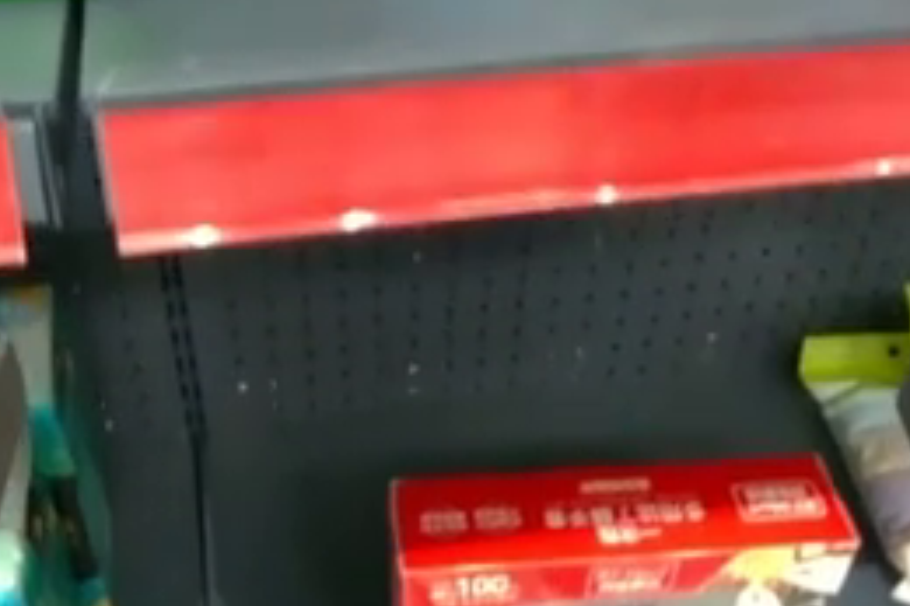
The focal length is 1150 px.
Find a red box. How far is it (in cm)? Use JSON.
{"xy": [614, 579], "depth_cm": 59.0}
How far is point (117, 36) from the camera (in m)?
0.35
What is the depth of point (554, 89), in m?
0.33
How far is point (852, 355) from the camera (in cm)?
81.7
